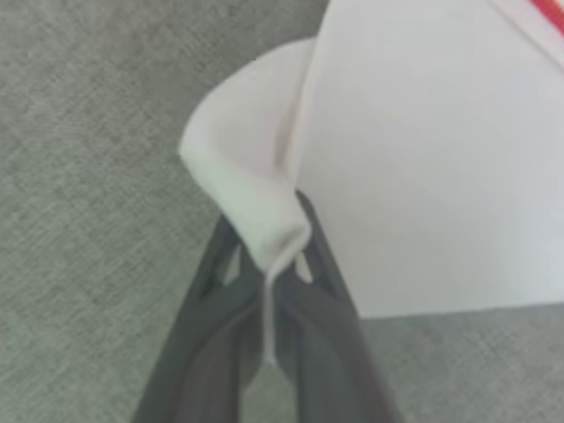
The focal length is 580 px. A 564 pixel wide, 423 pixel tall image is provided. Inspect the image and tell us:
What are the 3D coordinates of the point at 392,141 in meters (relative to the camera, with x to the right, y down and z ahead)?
(0.024, -0.015, 0.125)

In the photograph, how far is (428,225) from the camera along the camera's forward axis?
0.126 metres

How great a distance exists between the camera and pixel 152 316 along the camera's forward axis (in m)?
0.135

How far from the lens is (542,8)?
0.121 m

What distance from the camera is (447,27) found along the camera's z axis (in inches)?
4.82

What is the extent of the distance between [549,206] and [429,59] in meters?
0.042

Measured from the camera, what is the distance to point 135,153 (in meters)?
0.129

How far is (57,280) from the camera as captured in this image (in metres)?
0.134

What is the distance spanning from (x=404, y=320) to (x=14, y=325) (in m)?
0.090

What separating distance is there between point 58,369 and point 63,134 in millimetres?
54

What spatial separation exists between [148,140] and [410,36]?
0.203ft

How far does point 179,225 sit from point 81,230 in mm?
22

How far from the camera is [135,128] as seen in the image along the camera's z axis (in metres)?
0.128

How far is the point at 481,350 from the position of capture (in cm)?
13.7

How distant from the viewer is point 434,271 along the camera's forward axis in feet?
0.426

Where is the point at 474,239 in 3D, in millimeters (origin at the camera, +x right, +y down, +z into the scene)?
(42, 6, 128)

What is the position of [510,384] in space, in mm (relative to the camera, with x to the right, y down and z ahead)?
(54, 41, 139)

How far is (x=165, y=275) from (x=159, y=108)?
0.038 metres
